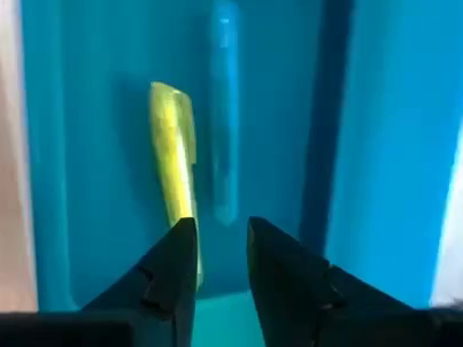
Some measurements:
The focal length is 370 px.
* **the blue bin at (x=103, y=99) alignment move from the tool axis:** 0.04 m to the left; 0.03 m up
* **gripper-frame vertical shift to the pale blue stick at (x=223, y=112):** 0.02 m up
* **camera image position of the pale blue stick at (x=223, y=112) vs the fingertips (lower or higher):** higher
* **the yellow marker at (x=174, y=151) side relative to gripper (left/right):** left
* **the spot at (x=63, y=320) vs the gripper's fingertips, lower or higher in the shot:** lower
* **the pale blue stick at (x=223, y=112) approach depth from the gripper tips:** 0.06 m
